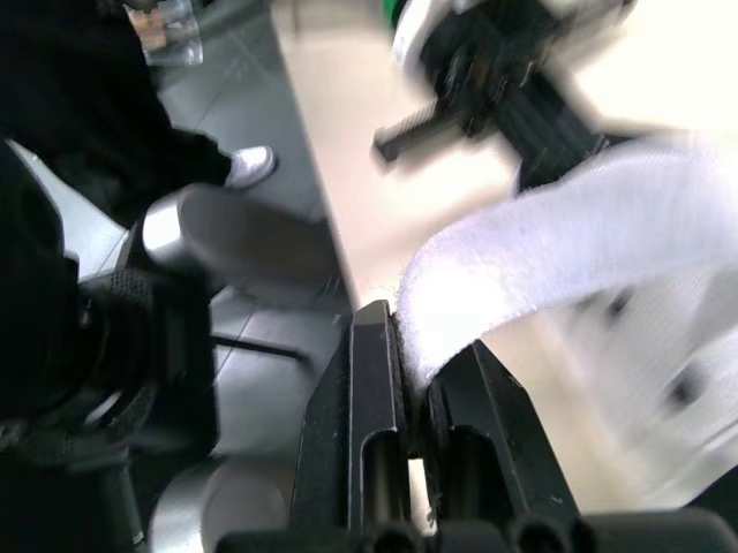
In this image, the depth of the strap at x=552, y=232 is roughly 6.8 cm.
Between the spot at pixel x=134, y=434 and the spot at pixel x=497, y=440, the one lying at greater depth is the spot at pixel x=134, y=434.
Along the camera's viewing axis, the spot at pixel x=361, y=436 is 6.1 cm out.
